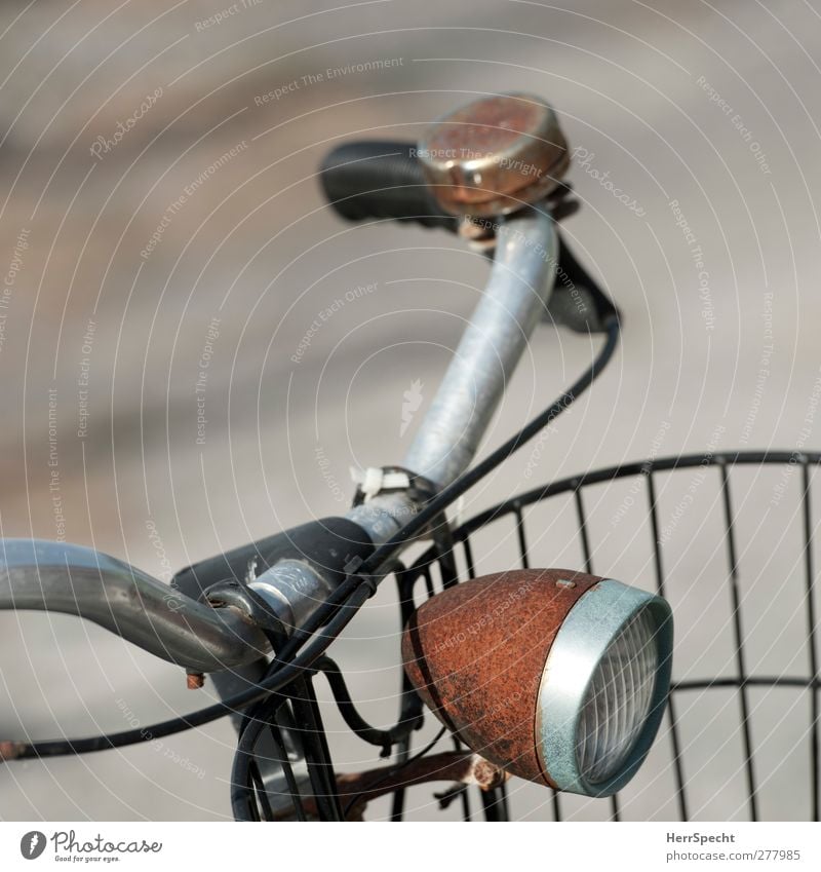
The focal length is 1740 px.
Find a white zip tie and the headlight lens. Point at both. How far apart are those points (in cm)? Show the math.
White zip tie: pixel (378, 481), depth ≈ 68.1 cm
Headlight lens: pixel (618, 700), depth ≈ 62.5 cm
Offset in the image plane ≈ 11.7 cm
Depth offset = 68.1 - 62.5 = 5.6 cm
Total distance = √(offset in the image plane² + depth offset²) = √(11.7² + 5.6²) = 13.0 cm
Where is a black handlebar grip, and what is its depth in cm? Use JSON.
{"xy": [381, 184], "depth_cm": 85.3}
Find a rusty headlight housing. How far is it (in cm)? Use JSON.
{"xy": [546, 674], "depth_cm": 60.2}
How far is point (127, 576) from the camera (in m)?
0.546
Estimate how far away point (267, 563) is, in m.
0.639
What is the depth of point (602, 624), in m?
0.604
